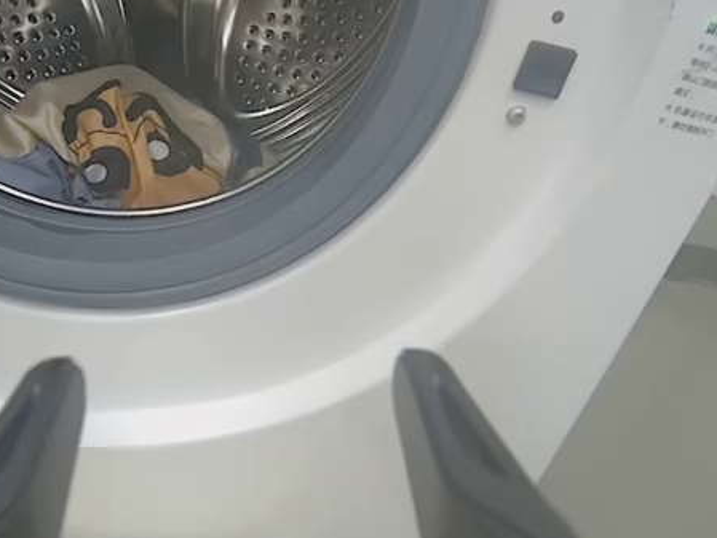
Order the point at (551, 24) and the point at (687, 358) by distance to the camera: which is closest?
=> The point at (551, 24), by the look of it.
the point at (558, 206) vs the point at (711, 257), which is further away
=> The point at (711, 257).
distance from camera to the point at (380, 334)?
=> It's about 39.2 centimetres away.
